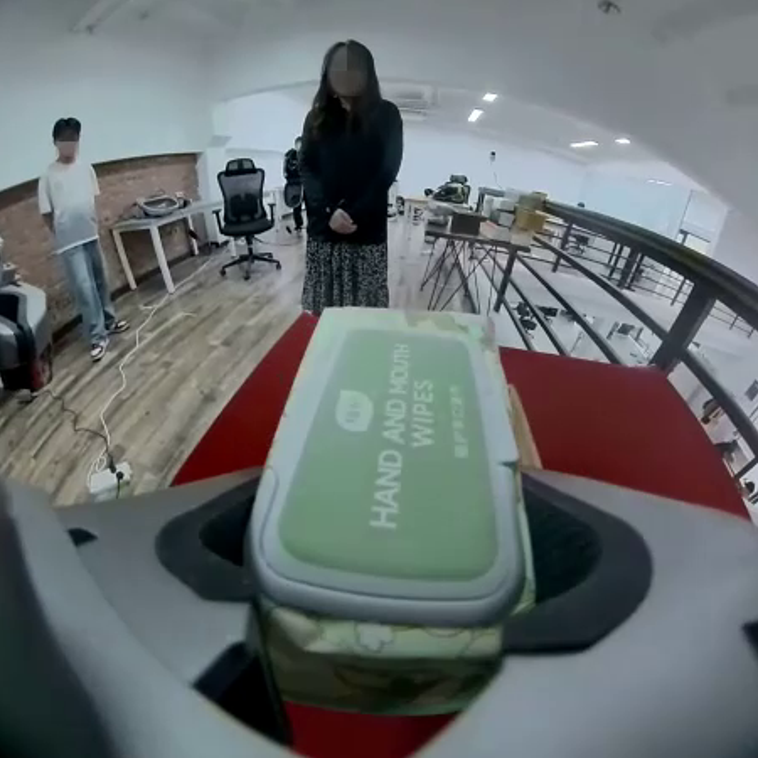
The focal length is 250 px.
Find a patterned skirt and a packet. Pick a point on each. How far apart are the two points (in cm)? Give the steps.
Patterned skirt: at (346, 277), depth ≈ 118.9 cm
Packet: at (389, 460), depth ≈ 8.3 cm
Difference in the image plane ≈ 41.5 cm
Depth difference = 118.9 - 8.3 = 110.6 cm
Total distance = √(difference in the image plane² + depth difference²) = √(41.5² + 110.6²) = 118.1 cm
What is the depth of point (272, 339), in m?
1.67
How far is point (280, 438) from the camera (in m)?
0.09
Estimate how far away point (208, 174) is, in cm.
273.8
